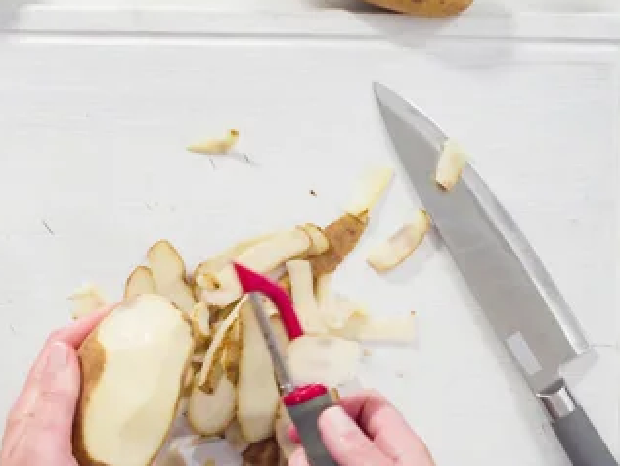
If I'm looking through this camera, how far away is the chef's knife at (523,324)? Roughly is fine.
0.95 metres or so.
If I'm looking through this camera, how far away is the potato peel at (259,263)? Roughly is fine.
0.94 metres or so.
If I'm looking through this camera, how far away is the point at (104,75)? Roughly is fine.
0.95 metres or so.
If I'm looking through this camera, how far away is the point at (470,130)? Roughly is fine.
0.96 metres or so.
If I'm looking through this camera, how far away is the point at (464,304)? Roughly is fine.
0.96 metres or so.
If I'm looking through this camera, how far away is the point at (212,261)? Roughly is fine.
0.95 metres or so.
